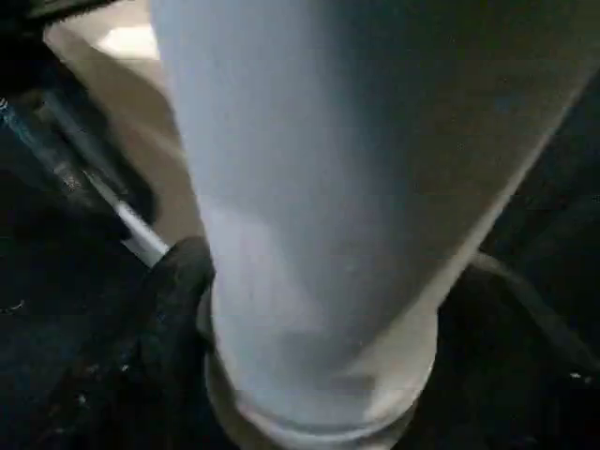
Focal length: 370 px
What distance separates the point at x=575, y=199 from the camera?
around 0.193 m
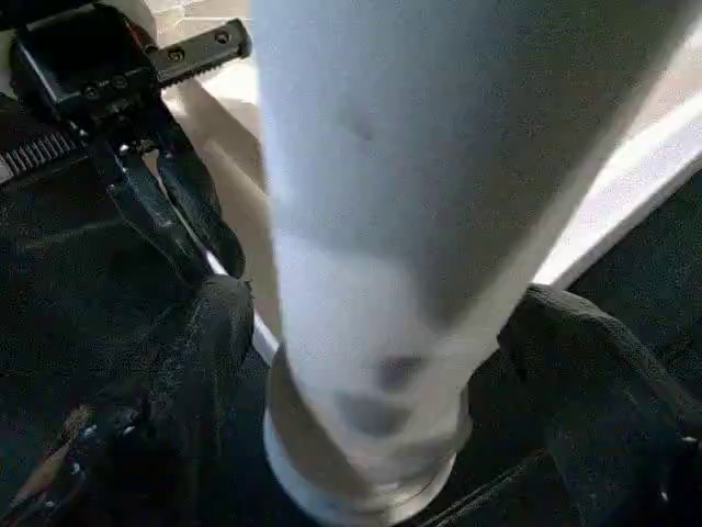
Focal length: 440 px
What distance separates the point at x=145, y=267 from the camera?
around 0.214 m
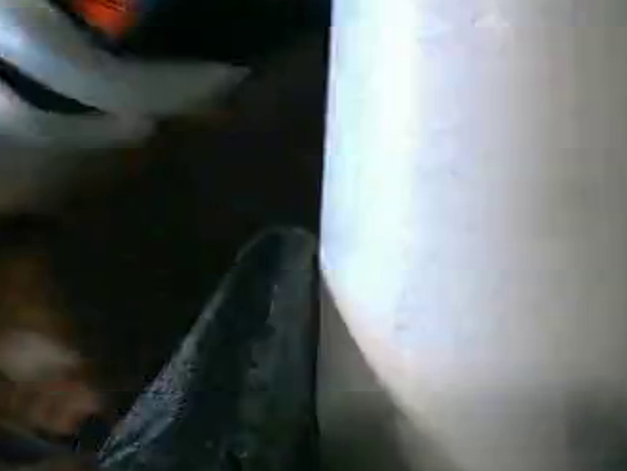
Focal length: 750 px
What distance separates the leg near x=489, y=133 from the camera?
around 0.085 m
